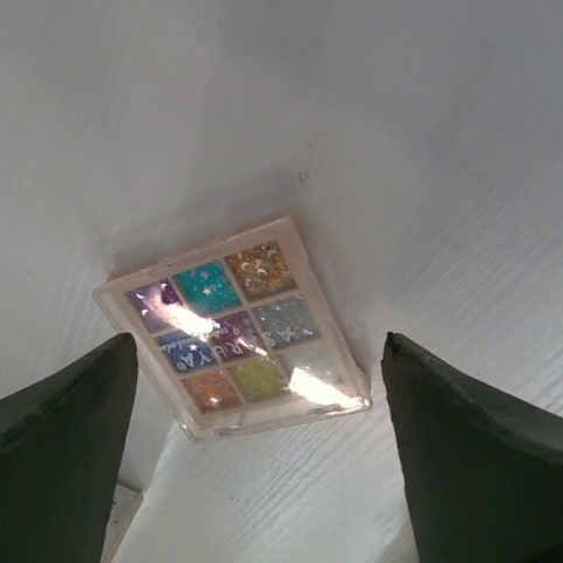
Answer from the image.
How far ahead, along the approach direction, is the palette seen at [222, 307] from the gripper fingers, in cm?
2
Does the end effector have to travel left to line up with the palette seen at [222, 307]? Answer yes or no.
Yes.
